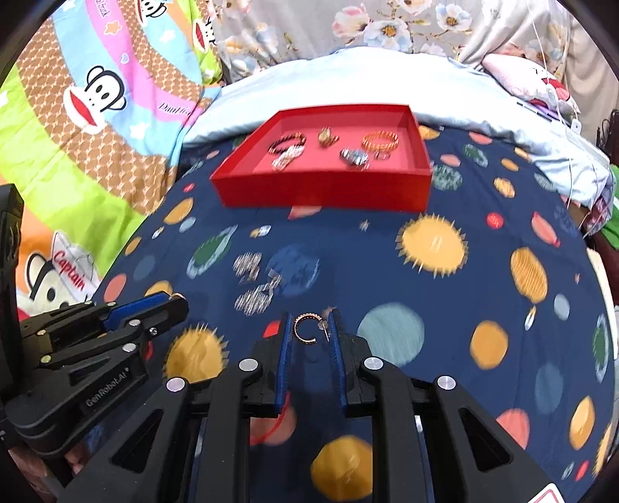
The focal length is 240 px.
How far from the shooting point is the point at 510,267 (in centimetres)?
16.5

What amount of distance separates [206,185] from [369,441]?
387mm

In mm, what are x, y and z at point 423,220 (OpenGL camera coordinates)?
(111, 39, -216)

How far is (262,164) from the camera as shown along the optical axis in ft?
1.13

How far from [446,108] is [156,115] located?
70.0cm

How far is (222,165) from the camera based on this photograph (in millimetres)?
267

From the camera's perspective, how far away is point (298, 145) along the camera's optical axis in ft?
1.16

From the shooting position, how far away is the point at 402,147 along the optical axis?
309 mm

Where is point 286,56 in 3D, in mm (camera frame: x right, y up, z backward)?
(-119, 997, -853)

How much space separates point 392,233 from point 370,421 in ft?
0.53

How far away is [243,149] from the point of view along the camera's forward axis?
0.998 feet

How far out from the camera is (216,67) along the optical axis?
0.72m

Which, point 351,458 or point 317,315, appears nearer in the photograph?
point 351,458

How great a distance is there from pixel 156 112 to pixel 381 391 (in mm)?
751

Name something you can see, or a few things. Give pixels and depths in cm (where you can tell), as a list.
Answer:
- red tray (325, 193): 23.5 cm
- rose-gold hoop earring (307, 328)

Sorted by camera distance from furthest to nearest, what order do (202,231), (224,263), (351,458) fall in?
1. (202,231)
2. (224,263)
3. (351,458)

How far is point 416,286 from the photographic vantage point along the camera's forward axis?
17.8cm

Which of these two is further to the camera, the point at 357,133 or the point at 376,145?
the point at 357,133
